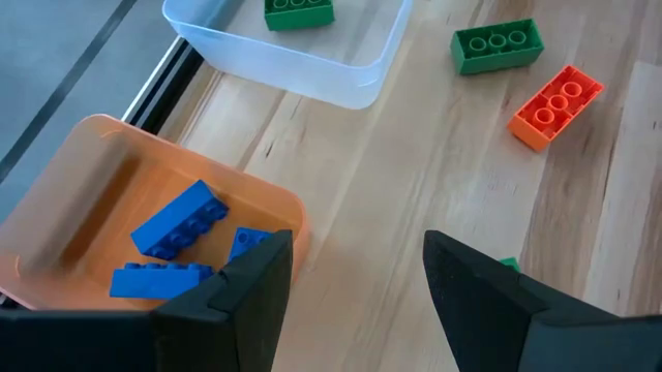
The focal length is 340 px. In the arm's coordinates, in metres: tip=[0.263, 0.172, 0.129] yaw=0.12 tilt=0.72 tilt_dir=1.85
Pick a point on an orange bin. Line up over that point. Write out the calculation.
Orange bin: at (118, 172)
Where the gripper would land: (374, 285)
Offset right in the image ≈ -0.210 m
Offset up in the image ≈ 0.091 m
Image right, in the arm's axes = (cos(yaw), sin(yaw)) = (cos(0.12), sin(0.12)) = (0.993, 0.120)
Image up, in the arm's axes = (-sin(yaw), cos(yaw)) = (-0.120, 0.993)
Move = offset right · image right + offset up · image up = -0.210 · (0.993, 0.120) + 0.091 · (-0.120, 0.993) = (-0.219, 0.065) m
Target = tip + move = (0.263, 0.172) + (-0.219, 0.065) = (0.044, 0.237) m
Distance to move = √((-0.219)² + 0.065²) = 0.228 m
Lined up before the move (within 0.02 m)? 0.228 ≥ 0.02, so no
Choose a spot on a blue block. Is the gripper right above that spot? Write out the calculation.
Blue block: at (167, 234)
Where the gripper would land: (374, 285)
Offset right in the image ≈ -0.143 m
Offset up in the image ≈ 0.032 m
Image right, in the arm's axes = (cos(yaw), sin(yaw)) = (cos(0.12), sin(0.12)) = (0.993, 0.120)
Image up, in the arm's axes = (-sin(yaw), cos(yaw)) = (-0.120, 0.993)
Move = offset right · image right + offset up · image up = -0.143 · (0.993, 0.120) + 0.032 · (-0.120, 0.993) = (-0.146, 0.015) m
Target = tip + move = (0.263, 0.172) + (-0.146, 0.015) = (0.117, 0.187) m
Distance to move = √((-0.146)² + 0.015²) = 0.147 m
Lined up (within 0.02 m)? 0.147 ≥ 0.02, so no
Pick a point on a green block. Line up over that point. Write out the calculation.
Green block: at (502, 45)
Where the gripper would land: (374, 285)
Offset right in the image ≈ 0.111 m
Offset up in the image ≈ 0.183 m
Image right, in the arm's axes = (cos(yaw), sin(yaw)) = (cos(0.12), sin(0.12)) = (0.993, 0.120)
Image up, in the arm's axes = (-sin(yaw), cos(yaw)) = (-0.120, 0.993)
Move = offset right · image right + offset up · image up = 0.111 · (0.993, 0.120) + 0.183 · (-0.120, 0.993) = (0.088, 0.195) m
Target = tip + move = (0.263, 0.172) + (0.088, 0.195) = (0.351, 0.367) m
Distance to move = √(0.088² + 0.195²) = 0.214 m
Lined up before the move (within 0.02 m)? 0.214 ≥ 0.02, so no
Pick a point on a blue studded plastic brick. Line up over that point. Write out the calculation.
Blue studded plastic brick: at (249, 237)
Where the gripper would land: (374, 285)
Offset right in the image ≈ -0.086 m
Offset up in the image ≈ 0.032 m
Image right, in the arm's axes = (cos(yaw), sin(yaw)) = (cos(0.12), sin(0.12)) = (0.993, 0.120)
Image up, in the arm's axes = (-sin(yaw), cos(yaw)) = (-0.120, 0.993)
Move = offset right · image right + offset up · image up = -0.086 · (0.993, 0.120) + 0.032 · (-0.120, 0.993) = (-0.089, 0.021) m
Target = tip + move = (0.263, 0.172) + (-0.089, 0.021) = (0.174, 0.193) m
Distance to move = √((-0.089)² + 0.021²) = 0.091 m
Lined up before the move (within 0.02 m)? 0.091 ≥ 0.02, so no
